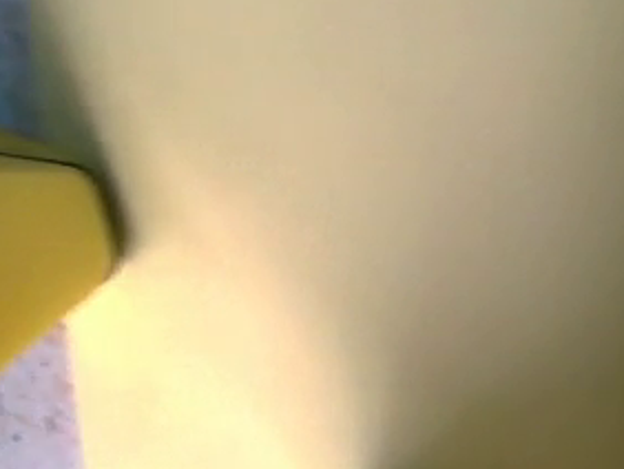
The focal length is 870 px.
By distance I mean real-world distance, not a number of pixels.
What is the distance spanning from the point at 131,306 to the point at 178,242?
1.9 cm

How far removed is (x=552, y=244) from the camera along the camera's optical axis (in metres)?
0.069

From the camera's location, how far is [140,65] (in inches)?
3.96

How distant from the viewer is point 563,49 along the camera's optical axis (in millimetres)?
63

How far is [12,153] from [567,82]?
7.3 cm

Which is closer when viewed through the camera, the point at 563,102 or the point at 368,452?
the point at 563,102

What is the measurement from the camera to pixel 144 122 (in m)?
0.104

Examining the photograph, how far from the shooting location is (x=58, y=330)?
0.141m

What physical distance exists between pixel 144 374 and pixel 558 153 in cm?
7.8

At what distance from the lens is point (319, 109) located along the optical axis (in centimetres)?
8.2

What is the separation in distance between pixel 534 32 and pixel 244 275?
0.048 metres

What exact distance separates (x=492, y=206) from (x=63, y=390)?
9.9cm

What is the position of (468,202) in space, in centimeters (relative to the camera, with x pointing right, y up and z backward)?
(1.3, 0.3, -7.4)

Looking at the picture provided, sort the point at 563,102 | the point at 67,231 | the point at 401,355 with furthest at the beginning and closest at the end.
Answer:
the point at 67,231 → the point at 401,355 → the point at 563,102

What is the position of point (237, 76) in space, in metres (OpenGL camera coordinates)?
(-0.007, 0.016, -0.089)

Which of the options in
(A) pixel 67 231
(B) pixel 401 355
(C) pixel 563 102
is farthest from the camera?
(A) pixel 67 231

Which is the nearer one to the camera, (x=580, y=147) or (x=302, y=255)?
(x=580, y=147)

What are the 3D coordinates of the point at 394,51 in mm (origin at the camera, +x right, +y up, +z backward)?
(7, 15, -74)

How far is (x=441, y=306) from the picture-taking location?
0.262ft

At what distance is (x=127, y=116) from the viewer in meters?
0.106

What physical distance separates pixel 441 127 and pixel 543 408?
1.03 inches

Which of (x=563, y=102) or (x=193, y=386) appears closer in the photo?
(x=563, y=102)

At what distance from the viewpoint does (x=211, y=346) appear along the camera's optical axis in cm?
11.0
